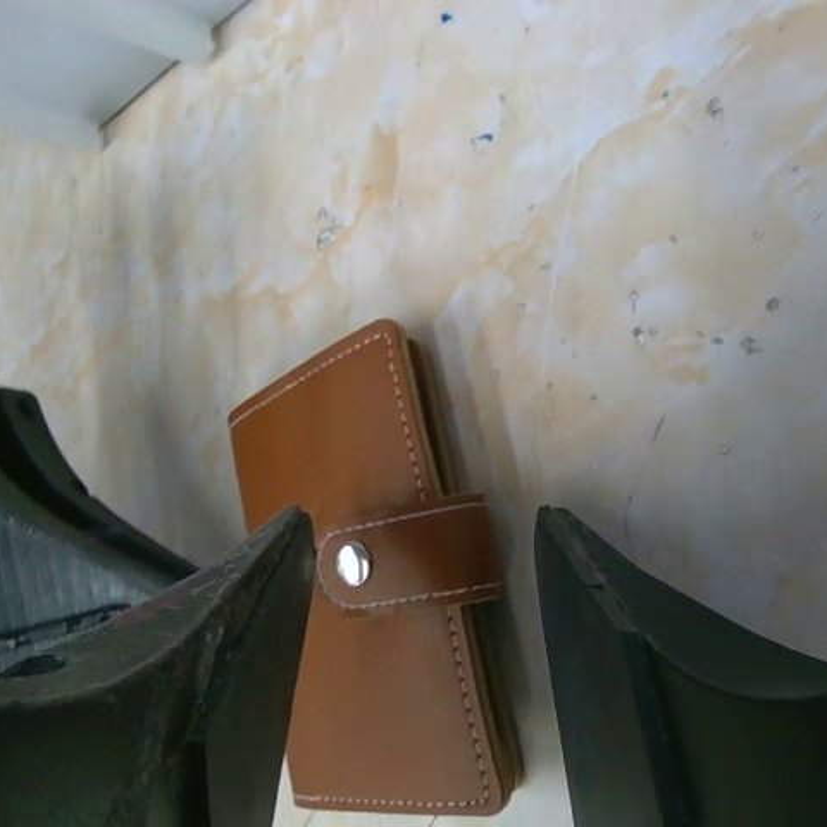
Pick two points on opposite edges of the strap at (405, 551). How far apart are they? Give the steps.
Real size ≈ 2.0 cm
Opposite edges: (399, 508), (414, 605)
Size in pixels = √((414 − 399)² + (605 − 508)²) = 98 px
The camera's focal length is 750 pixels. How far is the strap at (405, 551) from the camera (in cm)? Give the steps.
Depth = focal length × real size / size in pixels = 750 × 2.0 / 98 = 15.3 cm
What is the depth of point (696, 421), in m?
0.133
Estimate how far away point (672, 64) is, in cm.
13.7
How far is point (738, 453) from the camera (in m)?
0.128
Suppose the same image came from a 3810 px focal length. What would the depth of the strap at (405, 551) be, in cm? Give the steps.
Depth = focal length × real size / size in pixels = 3810 × 2.0 / 98 = 77.8 cm
